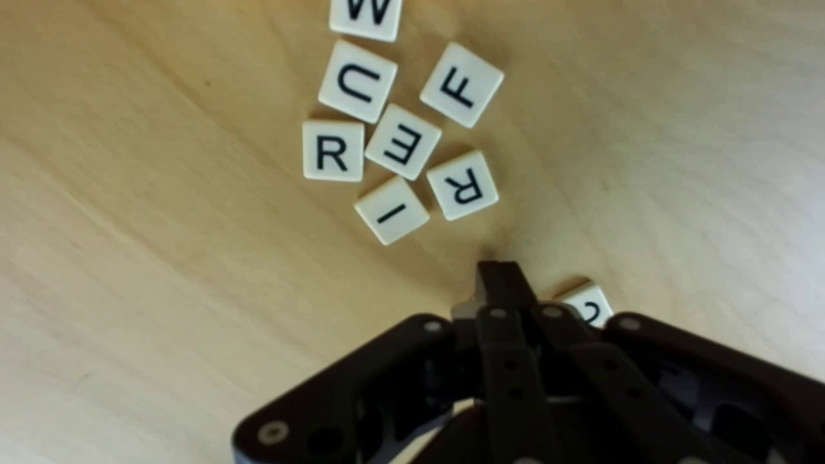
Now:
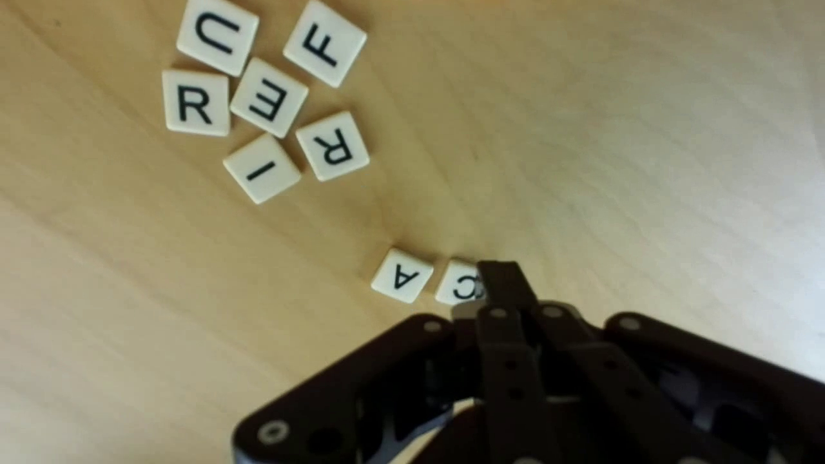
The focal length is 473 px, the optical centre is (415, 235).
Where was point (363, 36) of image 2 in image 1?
[501, 75]
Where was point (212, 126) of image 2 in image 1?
[347, 173]
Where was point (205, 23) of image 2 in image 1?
[347, 74]
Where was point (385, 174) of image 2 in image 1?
[512, 211]
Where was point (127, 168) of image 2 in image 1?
[262, 216]
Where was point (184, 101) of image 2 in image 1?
[322, 150]
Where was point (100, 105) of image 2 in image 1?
[240, 158]
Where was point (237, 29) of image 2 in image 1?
[377, 78]
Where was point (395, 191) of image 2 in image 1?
[520, 225]
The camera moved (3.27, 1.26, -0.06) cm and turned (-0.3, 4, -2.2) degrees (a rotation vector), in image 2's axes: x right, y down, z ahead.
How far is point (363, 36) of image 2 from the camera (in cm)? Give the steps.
Same point in image 1: (501, 75)
Lens distortion: small
Without the rotation = (501, 75) rotated by (0.3, -4, 2.2) degrees = (473, 77)
Disparity in x = 473 - 363 = 110 px
Pixels from centre = 473 - 415 = 58 px
Depth = (focal length * move right - pixels from centre * move ahead) / disparity = (473 * 3.27 - 58 * (-0.06)) / 110 = (1546.71 - (-3.48)) / 110 = 1550.19 / 110 = 14.1 cm
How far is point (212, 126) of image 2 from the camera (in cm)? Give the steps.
Same point in image 1: (347, 173)
Lens distortion: small
Without the rotation = (347, 173) rotated by (0.3, -4, 2.2) degrees = (315, 166)
Disparity in x = 315 - 212 = 103 px
Pixels from centre = 315 - 415 = -100 px
Depth = (focal length * move right - pixels from centre * move ahead) / disparity = (473 * 3.27 - (-100) * (-0.06)) / 103 = (1546.71 - 6) / 103 = 1540.71 / 103 = 15.0 cm
